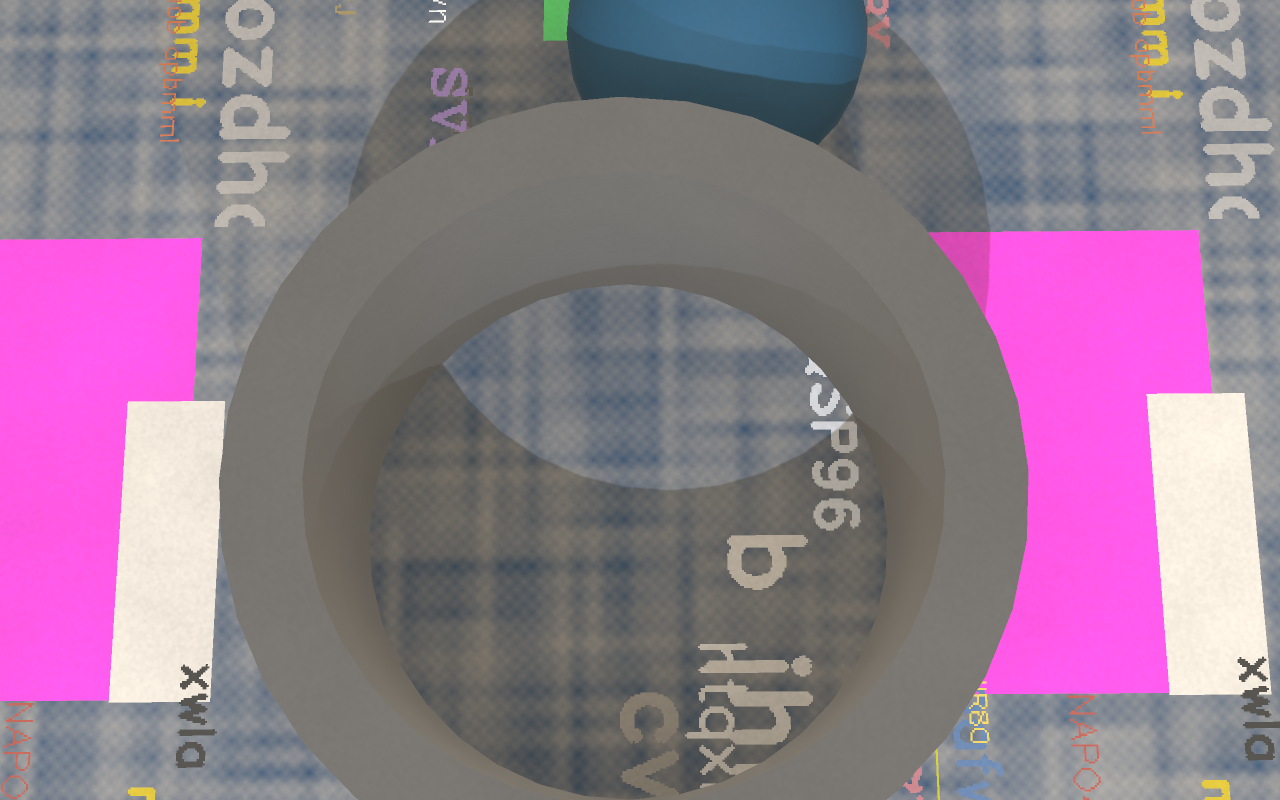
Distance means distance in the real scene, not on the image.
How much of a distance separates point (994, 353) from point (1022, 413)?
50 millimetres

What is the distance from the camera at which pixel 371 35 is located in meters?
0.26

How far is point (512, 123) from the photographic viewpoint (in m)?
0.20

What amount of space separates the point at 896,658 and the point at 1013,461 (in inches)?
1.08

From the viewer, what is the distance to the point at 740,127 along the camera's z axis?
204 millimetres

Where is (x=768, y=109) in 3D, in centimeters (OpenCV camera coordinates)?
(1.7, -3.9, 22.0)

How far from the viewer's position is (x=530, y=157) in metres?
0.20

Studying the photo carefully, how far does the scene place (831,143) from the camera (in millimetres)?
255

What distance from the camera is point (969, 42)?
258mm

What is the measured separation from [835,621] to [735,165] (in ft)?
0.24

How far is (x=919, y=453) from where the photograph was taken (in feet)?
0.69

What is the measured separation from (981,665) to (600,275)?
0.09m

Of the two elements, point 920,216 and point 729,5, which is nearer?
point 729,5

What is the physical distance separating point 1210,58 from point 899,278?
0.297 ft

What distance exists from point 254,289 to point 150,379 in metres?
0.02

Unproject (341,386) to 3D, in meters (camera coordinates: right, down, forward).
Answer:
(-0.038, -0.002, 0.207)

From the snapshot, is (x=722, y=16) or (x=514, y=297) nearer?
(x=722, y=16)

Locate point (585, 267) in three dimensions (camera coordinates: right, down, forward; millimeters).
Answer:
(-8, -19, 240)

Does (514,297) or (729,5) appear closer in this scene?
(729,5)

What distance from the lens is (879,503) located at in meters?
0.24

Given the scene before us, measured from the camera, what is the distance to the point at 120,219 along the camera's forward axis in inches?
9.94
